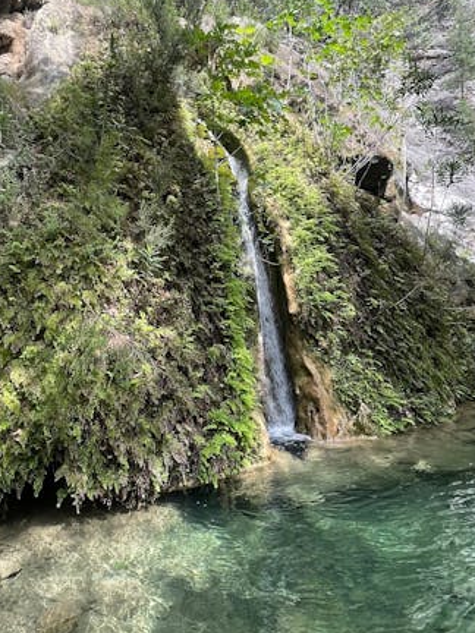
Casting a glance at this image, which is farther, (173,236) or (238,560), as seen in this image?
(173,236)

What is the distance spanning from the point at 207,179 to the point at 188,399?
3.18 meters

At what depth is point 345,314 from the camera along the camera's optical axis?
7.20 meters

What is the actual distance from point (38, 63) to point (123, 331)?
4.78m

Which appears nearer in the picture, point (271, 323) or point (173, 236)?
point (173, 236)

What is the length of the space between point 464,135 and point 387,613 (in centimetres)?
981

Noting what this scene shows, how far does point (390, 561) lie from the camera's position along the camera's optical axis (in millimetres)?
3874

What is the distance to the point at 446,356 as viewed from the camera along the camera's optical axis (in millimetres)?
8210

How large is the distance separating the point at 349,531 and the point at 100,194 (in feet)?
13.3

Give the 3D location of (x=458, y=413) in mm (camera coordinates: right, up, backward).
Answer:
(3210, -1382, -7668)

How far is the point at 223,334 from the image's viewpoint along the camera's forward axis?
19.3 feet

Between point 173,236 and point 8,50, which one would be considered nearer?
point 173,236

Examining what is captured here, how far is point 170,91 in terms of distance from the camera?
7192 millimetres

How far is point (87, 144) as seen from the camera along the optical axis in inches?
226

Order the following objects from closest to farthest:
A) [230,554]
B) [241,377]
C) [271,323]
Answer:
[230,554], [241,377], [271,323]

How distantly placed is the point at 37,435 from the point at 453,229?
12011mm

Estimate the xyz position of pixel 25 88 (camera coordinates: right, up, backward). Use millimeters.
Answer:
(-2863, 3080, -6419)

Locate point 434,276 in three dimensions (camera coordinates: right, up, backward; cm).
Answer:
(356, 76, -920)

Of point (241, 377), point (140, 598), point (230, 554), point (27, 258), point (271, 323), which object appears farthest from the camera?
point (271, 323)

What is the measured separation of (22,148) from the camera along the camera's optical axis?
5324 mm

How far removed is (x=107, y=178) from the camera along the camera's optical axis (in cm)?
562

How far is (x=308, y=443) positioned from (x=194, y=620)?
11.3 ft

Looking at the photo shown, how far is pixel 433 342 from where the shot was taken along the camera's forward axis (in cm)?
822
